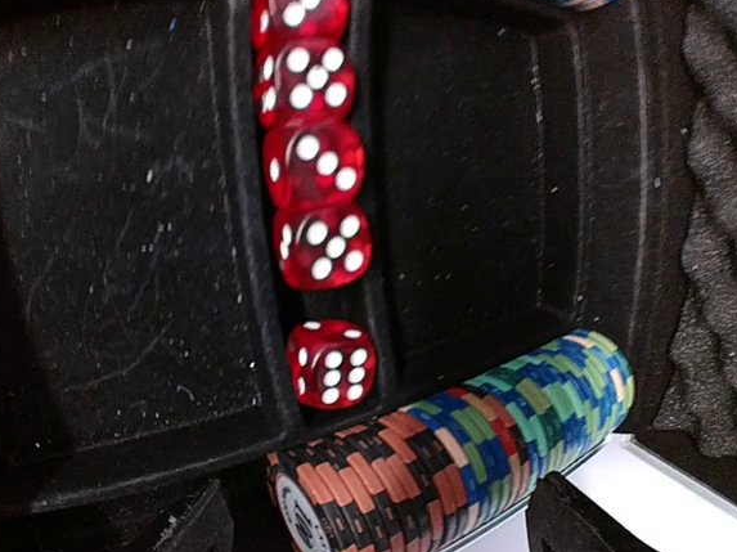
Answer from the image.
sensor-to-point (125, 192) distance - 0.076 m.
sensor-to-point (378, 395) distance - 0.100 m.
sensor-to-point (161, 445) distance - 0.084 m.
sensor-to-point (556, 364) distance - 0.117 m.
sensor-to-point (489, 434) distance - 0.097 m.
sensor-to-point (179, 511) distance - 0.074 m.
